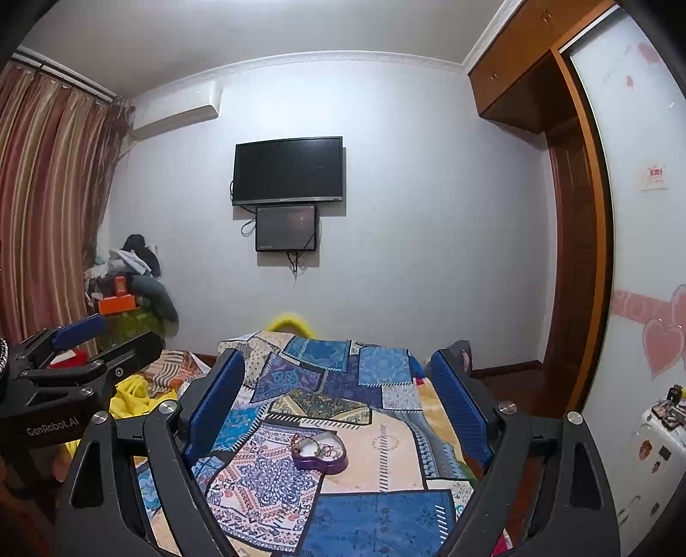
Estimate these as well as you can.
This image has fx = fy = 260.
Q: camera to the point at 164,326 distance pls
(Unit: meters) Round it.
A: 1.7
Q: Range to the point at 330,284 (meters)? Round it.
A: 1.7
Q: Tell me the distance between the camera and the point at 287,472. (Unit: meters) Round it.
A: 0.4
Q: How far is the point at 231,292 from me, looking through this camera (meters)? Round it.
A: 1.7
